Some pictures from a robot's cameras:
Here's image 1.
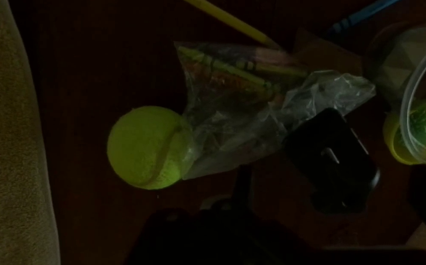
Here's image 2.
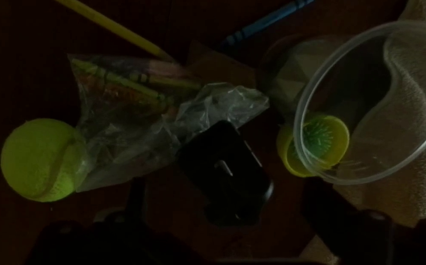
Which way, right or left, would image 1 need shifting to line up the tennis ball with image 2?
Left

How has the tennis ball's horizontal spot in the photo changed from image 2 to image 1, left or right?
Right

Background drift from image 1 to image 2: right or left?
Left

